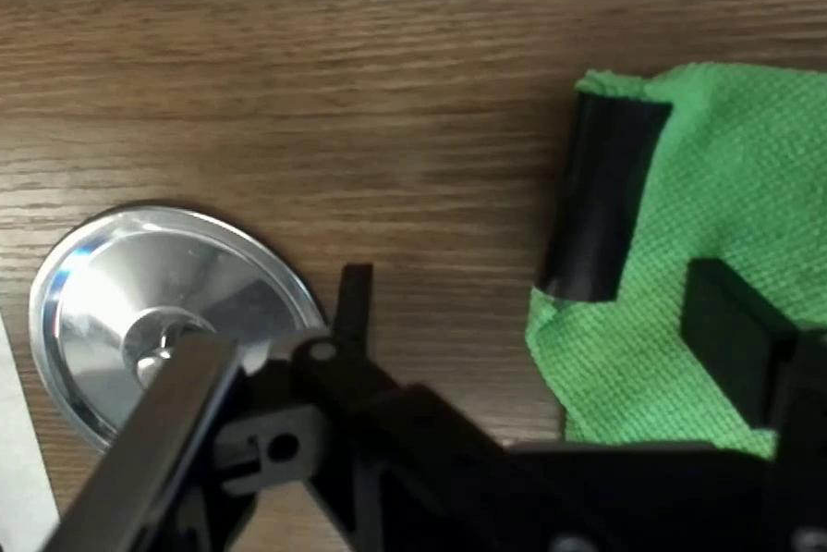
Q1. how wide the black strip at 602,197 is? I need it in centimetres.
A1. Looks like 2.0 cm.

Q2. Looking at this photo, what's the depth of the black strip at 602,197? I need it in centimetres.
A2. I'd say 16.9 cm.

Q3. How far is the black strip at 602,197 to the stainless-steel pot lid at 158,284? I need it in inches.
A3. Somewhere around 5.5 in.

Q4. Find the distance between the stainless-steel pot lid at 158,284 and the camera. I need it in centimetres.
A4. The stainless-steel pot lid at 158,284 sits about 21.5 cm away.

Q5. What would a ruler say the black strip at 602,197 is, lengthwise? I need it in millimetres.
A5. It's 54 mm long.

